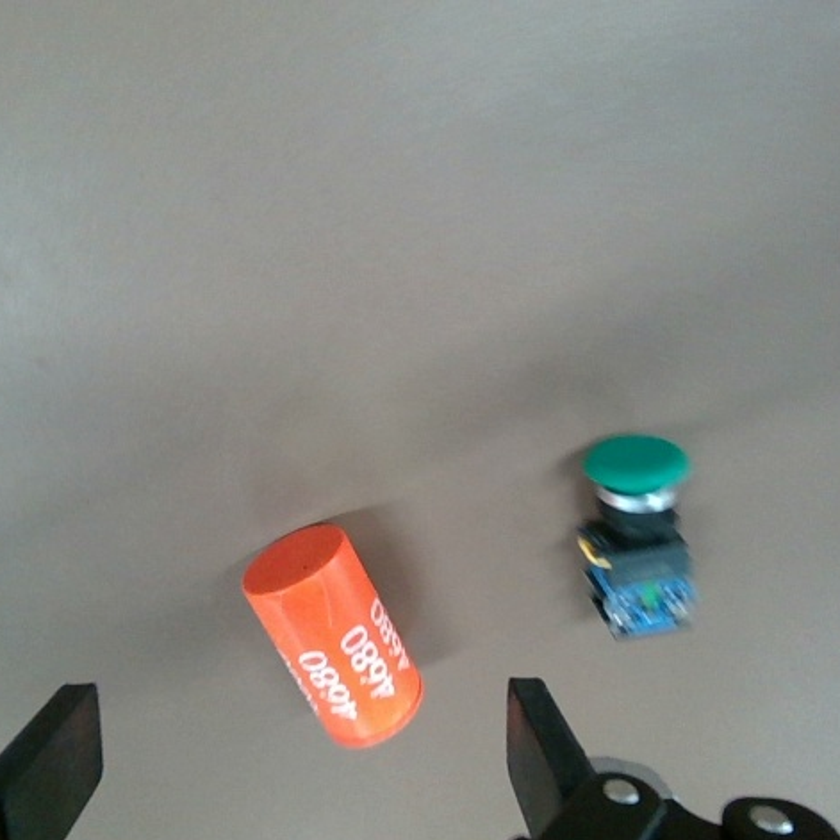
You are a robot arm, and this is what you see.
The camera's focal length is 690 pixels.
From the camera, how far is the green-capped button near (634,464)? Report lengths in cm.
26.5

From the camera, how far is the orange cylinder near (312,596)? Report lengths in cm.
26.0

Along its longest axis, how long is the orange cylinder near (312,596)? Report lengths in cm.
9.0

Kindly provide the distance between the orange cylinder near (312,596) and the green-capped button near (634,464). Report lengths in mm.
133

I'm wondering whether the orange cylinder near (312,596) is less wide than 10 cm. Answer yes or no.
Yes.

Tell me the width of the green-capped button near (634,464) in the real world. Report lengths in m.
0.038

